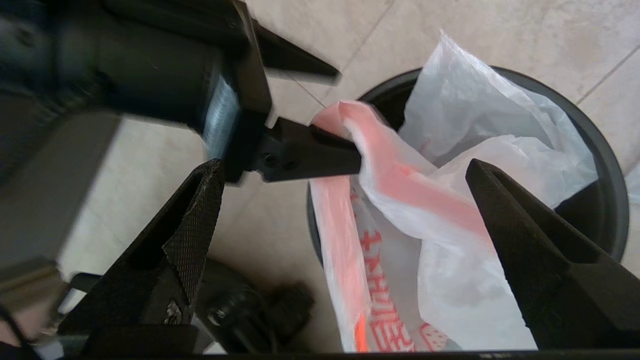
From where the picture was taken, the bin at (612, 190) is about 22.4 cm away.
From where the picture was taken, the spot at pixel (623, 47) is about 39.0 cm away.
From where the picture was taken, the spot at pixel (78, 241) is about 88.7 cm away.
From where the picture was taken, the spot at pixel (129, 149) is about 76.3 cm away.
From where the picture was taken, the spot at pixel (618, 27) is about 38.8 cm away.
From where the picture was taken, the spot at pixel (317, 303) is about 63.8 cm away.
